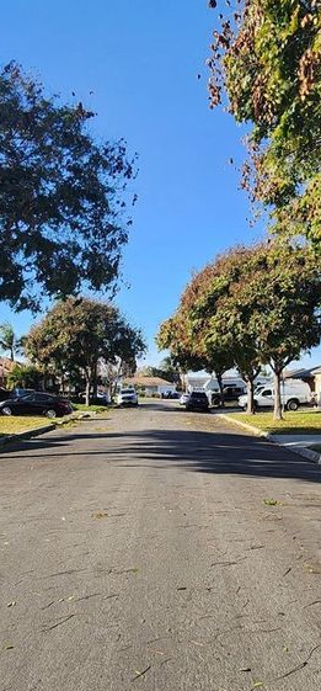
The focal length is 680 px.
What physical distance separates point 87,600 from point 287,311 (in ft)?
80.6

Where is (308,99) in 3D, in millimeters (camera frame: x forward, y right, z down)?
(8134, 1692, -2787)

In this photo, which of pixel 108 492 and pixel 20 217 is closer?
pixel 108 492

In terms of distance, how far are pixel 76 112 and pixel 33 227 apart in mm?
3049

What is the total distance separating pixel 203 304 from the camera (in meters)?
36.3

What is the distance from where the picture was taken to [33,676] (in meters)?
3.67

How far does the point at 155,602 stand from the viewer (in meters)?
4.91

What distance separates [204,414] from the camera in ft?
154

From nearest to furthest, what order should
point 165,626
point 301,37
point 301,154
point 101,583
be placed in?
point 165,626
point 101,583
point 301,37
point 301,154

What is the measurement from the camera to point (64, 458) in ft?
53.5

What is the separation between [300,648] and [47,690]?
1598 millimetres

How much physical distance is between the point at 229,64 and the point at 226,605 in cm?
689

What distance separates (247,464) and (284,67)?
8902 millimetres

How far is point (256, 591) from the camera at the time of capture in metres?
5.22

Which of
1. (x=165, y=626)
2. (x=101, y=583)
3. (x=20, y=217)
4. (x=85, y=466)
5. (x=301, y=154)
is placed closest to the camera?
(x=165, y=626)

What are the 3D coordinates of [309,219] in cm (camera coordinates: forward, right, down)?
(1081, 231, -191)

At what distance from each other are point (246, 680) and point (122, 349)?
62.2 m

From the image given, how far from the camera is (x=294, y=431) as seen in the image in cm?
2579

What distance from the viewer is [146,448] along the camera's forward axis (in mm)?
18821

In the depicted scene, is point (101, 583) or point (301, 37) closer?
point (101, 583)

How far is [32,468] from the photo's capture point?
1428 centimetres

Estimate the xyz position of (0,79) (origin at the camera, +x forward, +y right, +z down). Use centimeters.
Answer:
(1677, -374, -616)

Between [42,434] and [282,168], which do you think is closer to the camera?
[282,168]
